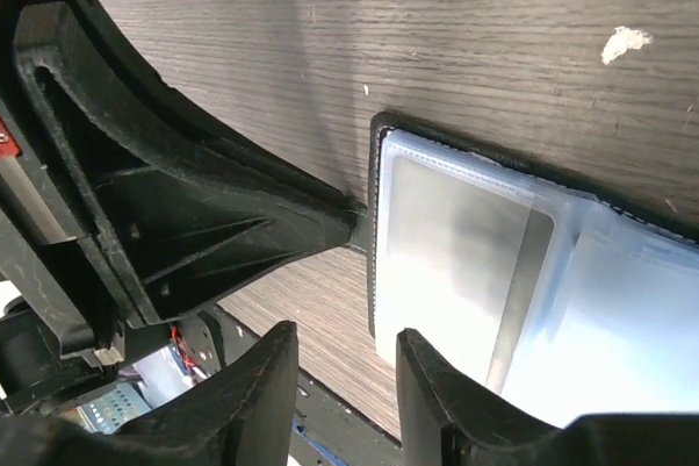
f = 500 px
tool tip to the grey card @ (x=447, y=257), distance please
A rough figure will do.
=> about 4 cm
